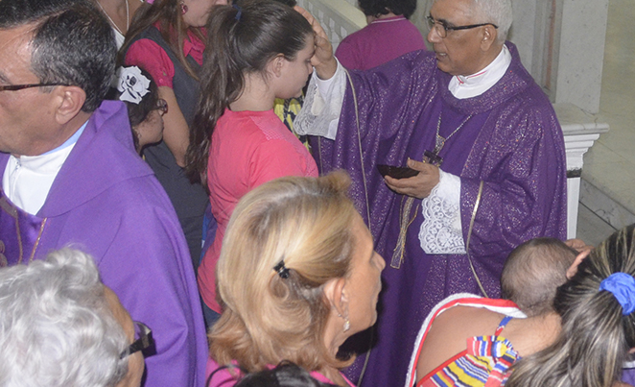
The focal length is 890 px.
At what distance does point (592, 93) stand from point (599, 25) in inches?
17.4

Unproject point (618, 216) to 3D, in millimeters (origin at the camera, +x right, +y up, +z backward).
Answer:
(1845, -139, -5327)

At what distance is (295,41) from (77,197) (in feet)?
3.55

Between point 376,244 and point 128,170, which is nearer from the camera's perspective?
point 128,170

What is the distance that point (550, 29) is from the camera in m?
5.34

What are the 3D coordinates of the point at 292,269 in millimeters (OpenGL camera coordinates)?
(-53, -161, -1887)

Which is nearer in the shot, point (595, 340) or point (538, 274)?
point (595, 340)

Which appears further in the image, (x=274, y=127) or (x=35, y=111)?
(x=274, y=127)

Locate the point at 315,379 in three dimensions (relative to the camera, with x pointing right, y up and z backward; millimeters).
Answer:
(-4, -318, -1508)

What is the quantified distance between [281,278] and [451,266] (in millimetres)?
1739

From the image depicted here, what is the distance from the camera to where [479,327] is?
190 centimetres

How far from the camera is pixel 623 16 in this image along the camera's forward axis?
31.9 feet

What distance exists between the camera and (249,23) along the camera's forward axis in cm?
311

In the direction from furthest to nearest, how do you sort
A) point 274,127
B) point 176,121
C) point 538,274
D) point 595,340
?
point 176,121 > point 274,127 > point 538,274 > point 595,340

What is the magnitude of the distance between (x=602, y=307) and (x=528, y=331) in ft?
0.86

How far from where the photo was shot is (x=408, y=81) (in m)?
3.79

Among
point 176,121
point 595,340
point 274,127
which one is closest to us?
point 595,340

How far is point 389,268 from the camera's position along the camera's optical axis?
3782mm

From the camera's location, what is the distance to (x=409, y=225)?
3669 mm

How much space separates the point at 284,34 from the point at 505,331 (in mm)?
1574

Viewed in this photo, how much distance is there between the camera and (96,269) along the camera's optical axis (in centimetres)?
182

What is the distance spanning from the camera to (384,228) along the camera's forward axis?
3.84 meters

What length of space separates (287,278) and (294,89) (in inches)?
56.6
